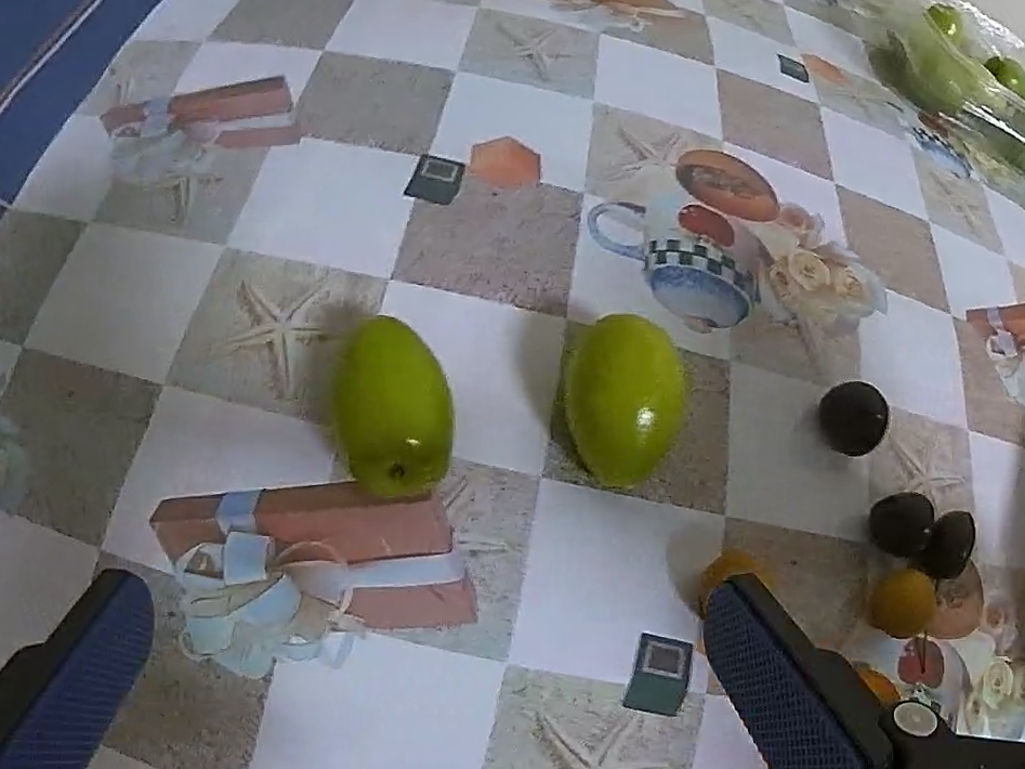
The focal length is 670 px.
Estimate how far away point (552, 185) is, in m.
0.268
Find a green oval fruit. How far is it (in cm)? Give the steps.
Location: (390, 386)
Opposite edges: (387, 317), (399, 496)
Size in the image = √((399 − 387)² + (496 − 317)²) = 179 px
True size ≈ 5.5 cm
Depth = focal length × true size / size in the image = 670 × 5.5 / 179 = 20.6 cm
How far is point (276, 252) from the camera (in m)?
0.248
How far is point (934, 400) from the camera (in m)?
0.233
